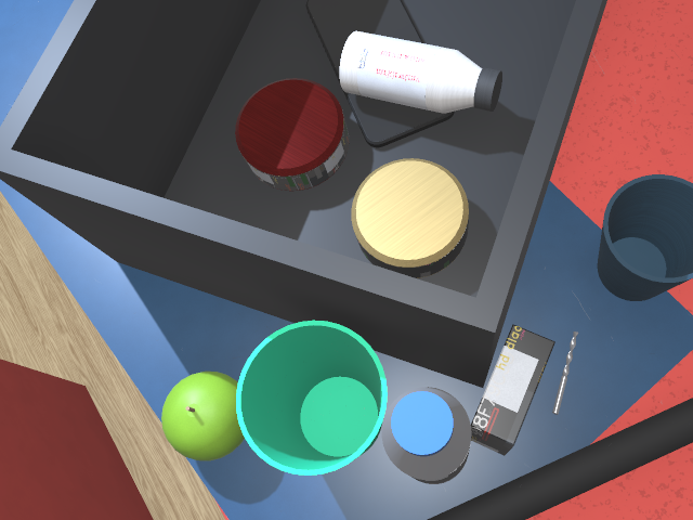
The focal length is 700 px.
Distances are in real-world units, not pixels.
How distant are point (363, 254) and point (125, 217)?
0.19 metres

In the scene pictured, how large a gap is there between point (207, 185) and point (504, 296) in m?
0.31

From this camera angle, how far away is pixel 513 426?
0.39 meters

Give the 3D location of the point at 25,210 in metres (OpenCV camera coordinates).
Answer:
(-0.263, -0.040, 0.593)

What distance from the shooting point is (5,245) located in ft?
5.25

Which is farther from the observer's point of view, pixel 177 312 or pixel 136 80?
pixel 177 312

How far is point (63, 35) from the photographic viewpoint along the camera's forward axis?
0.43 m

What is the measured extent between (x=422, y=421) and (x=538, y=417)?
0.567 feet

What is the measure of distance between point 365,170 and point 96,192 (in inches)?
8.93

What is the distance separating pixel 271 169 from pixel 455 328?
232 millimetres

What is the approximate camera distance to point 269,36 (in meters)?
0.61

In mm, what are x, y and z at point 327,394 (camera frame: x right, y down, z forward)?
(-13, 96, 501)

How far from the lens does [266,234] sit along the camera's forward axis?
0.37 meters

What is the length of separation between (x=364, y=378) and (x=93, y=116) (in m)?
0.25

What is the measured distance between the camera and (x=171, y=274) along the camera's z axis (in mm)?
524

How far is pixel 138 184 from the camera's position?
53.5 centimetres

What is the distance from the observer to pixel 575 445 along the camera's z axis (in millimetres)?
468

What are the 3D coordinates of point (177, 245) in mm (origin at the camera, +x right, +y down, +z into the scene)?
(-98, -8, 416)

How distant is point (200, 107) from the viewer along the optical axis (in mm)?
586
